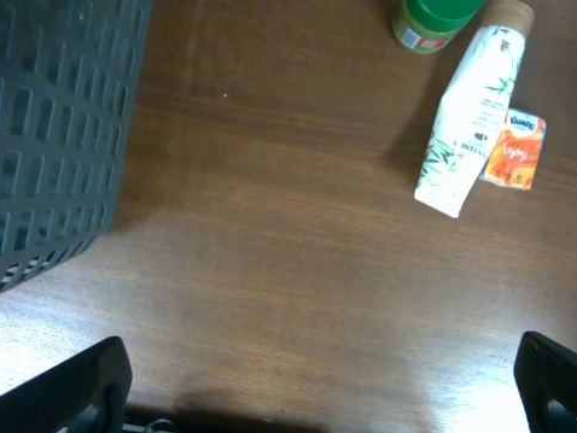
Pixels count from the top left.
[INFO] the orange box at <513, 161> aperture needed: 0.05 metres
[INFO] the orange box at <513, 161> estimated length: 0.08 metres
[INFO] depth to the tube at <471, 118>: 0.39 metres
